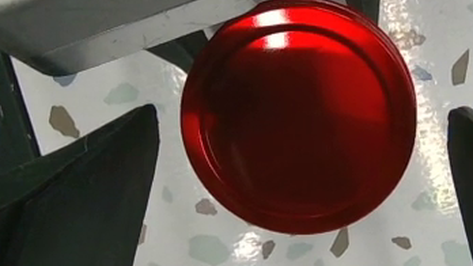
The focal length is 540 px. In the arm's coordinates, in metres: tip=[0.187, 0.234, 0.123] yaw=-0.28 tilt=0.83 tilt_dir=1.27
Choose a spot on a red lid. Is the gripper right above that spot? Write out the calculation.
Red lid: at (299, 102)
Spot straight below the gripper: (300, 119)
Offset right in the picture: about -0.001 m
Offset up in the picture: about 0.006 m
Picture right, in the arm's axes = (cos(yaw), sin(yaw)) = (cos(-0.28), sin(-0.28)) = (0.961, -0.276)
Picture up, in the arm's axes = (-sin(yaw), cos(yaw)) = (0.276, 0.961)
Move = offset right * picture right + offset up * picture up = -0.001 * (0.961, -0.276) + 0.006 * (0.276, 0.961) = (0.001, 0.006) m
Target = tip + move = (0.187, 0.234) + (0.001, 0.006) = (0.188, 0.240) m
Distance to move = sqrt(0.001^2 + 0.006^2) = 0.006 m
Lined up (within 0.02 m)? 0.006 < 0.02, so yes
